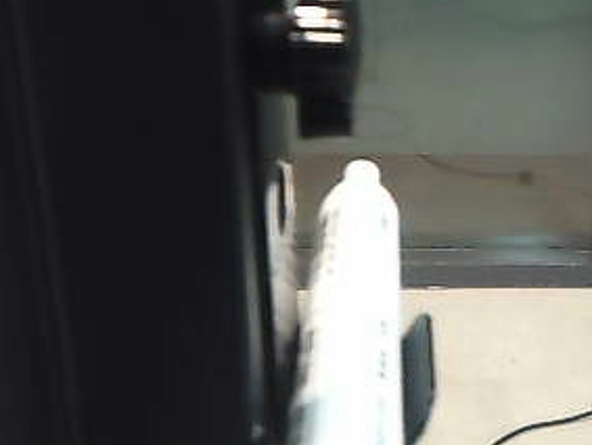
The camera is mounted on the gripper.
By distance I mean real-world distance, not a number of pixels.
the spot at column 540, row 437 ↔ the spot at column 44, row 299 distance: 1.38 meters
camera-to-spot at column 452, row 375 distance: 1.55 meters
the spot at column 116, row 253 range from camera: 0.10 meters
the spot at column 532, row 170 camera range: 1.74 meters
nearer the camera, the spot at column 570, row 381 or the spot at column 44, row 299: The spot at column 44, row 299
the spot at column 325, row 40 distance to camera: 0.10 meters
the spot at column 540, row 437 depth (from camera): 1.40 meters
